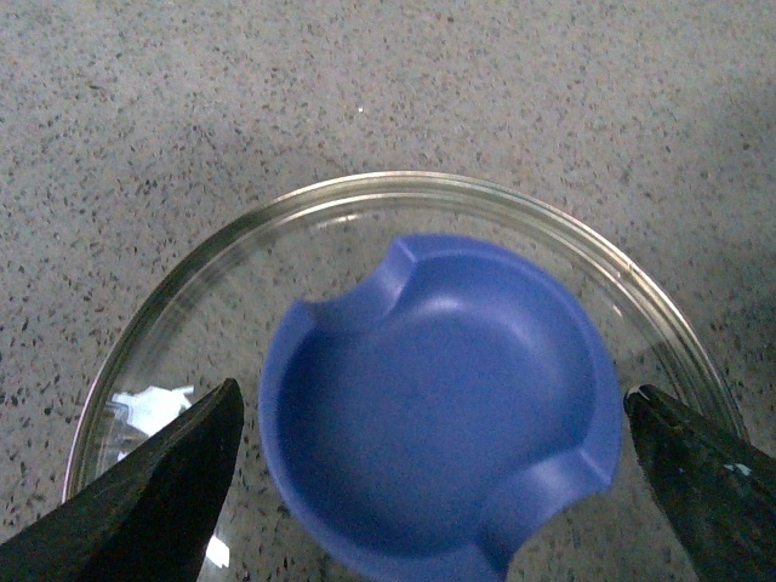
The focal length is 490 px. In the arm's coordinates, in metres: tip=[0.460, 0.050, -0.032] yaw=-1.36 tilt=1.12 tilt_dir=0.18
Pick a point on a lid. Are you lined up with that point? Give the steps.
Lid: at (311, 243)
Going straight down, the gripper lands at: (428, 399)
Error right in the picture: about -0.031 m
Error up in the picture: about 0.059 m
Picture right, in the arm's axes = (cos(yaw), sin(yaw)) = (cos(-1.36), sin(-1.36)) = (0.209, -0.978)
Picture up, in the arm's axes = (-sin(yaw), cos(yaw)) = (0.978, 0.209)
Move = error right * picture right + error up * picture up = -0.031 * (0.209, -0.978) + 0.059 * (0.978, 0.209) = (0.051, 0.043) m
Target = tip + move = (0.460, 0.050) + (0.051, 0.043) = (0.511, 0.093) m
Length of the move = sqrt(0.051^2 + 0.043^2) = 0.067 m
Lined up (within 0.02 m)? 0.067 >= 0.02, so no
